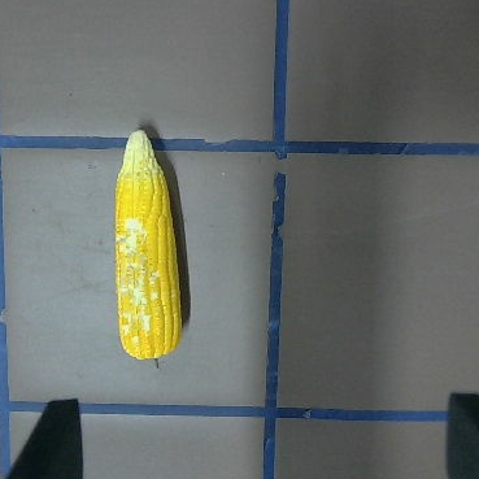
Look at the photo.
In the left-right direction, how far is the corn from the fingers? No need to be exact.
Left by 0.07 m
How far does the hand have to reach forward to get level with the corn? No need to be exact.
0.31 m
